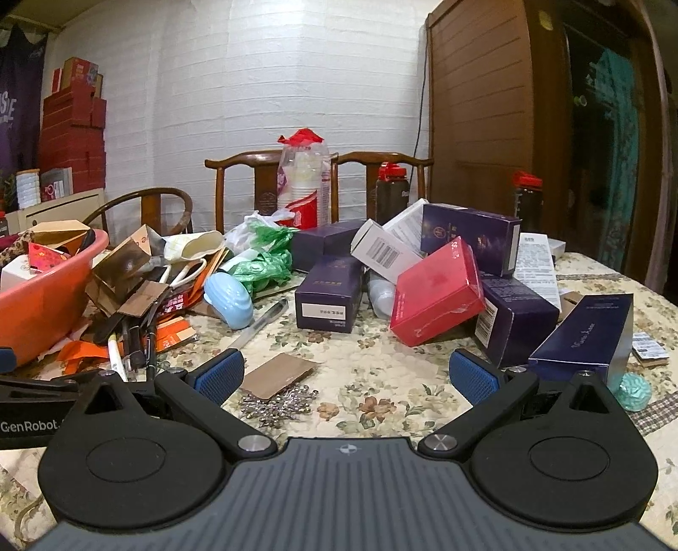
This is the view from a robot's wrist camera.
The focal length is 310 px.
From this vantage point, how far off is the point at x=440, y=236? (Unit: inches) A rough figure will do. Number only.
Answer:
14
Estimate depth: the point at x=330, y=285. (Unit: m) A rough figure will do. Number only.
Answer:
0.33
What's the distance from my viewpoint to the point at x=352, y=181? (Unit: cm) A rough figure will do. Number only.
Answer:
147
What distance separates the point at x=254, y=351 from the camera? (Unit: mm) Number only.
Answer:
285
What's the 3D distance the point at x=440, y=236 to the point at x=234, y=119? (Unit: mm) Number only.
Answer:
1322
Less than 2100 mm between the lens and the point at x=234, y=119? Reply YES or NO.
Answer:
YES
